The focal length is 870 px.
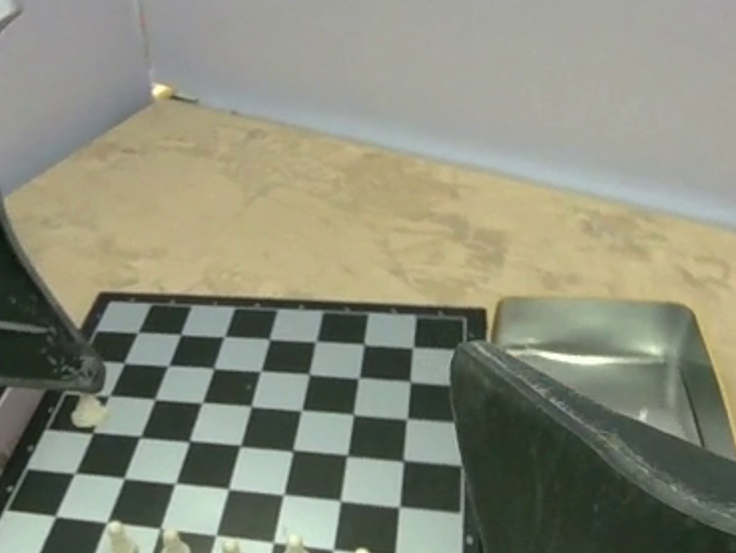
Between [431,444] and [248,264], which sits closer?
[431,444]

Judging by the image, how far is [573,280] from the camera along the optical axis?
2.149 ft

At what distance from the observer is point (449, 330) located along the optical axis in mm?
589

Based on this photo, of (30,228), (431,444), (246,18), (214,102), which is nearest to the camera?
(431,444)

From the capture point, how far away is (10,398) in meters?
0.505

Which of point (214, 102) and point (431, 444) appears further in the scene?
point (214, 102)

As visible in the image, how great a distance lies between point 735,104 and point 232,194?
392 millimetres

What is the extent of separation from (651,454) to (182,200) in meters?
0.693

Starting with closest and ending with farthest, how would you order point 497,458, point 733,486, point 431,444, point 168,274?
point 733,486
point 497,458
point 431,444
point 168,274

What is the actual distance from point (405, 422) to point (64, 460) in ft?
0.673

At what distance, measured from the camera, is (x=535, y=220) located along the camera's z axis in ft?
2.353

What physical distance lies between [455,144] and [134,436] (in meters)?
0.416

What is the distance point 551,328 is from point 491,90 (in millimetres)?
265

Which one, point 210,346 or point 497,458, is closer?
point 497,458

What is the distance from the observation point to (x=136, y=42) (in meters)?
0.926

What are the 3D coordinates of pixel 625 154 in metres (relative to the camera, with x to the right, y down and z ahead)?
(0.198, -0.096, 0.734)

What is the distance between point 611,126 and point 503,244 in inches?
5.24

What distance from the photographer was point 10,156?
31.79 inches

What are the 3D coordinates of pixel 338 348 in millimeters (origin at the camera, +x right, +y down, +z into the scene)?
(-22, 47, 576)

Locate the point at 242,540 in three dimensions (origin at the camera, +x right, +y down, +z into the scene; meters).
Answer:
(-0.067, 0.140, 0.456)

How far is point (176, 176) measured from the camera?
79.6 cm

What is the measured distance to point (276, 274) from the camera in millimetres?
671

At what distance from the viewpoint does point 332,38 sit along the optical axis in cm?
81.2
